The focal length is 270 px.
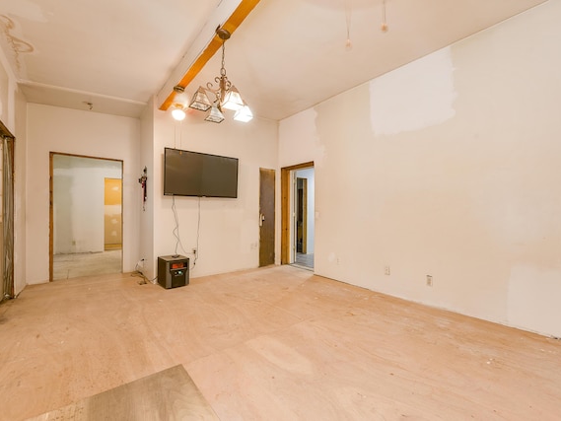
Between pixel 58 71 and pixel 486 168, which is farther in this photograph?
pixel 58 71

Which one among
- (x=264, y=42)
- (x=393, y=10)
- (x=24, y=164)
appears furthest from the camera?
(x=24, y=164)

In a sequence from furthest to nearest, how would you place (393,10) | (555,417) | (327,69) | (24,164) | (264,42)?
1. (24,164)
2. (327,69)
3. (264,42)
4. (393,10)
5. (555,417)

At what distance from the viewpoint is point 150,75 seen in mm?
3564

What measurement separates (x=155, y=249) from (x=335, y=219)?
284 cm

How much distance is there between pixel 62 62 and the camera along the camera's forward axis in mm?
3265

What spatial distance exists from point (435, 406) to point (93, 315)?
10.5 ft

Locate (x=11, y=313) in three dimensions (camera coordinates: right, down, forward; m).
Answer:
(-2.90, 1.11, 2.98)

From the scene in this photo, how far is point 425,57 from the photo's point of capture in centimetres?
310

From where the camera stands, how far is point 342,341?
7.47 feet

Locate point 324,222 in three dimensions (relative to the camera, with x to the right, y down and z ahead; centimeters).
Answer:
(75, 20, 442)

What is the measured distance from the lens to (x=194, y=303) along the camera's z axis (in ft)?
10.7

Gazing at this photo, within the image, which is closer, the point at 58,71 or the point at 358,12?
the point at 358,12

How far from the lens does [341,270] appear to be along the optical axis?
13.6 feet

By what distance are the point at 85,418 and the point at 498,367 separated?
2.68 meters

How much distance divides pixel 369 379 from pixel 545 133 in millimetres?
2617

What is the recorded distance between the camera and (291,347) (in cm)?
219

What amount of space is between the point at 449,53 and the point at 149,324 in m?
4.30

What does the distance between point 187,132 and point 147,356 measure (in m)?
3.35

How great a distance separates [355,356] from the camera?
80.5 inches

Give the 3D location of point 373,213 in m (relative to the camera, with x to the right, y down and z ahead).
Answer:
(1.31, 0.04, 3.66)

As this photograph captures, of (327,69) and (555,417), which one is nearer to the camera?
(555,417)

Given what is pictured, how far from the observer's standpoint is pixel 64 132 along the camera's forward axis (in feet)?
14.7
